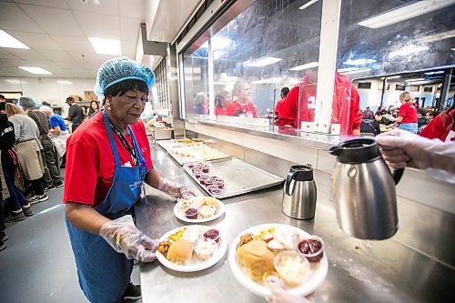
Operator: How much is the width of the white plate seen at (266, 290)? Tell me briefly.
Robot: 227 mm or so.
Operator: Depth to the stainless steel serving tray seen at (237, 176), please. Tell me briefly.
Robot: It's 1350 mm away.
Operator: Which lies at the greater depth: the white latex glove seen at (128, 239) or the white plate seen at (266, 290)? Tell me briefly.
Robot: The more distant is the white latex glove.
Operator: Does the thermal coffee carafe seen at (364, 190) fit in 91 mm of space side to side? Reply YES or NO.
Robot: NO
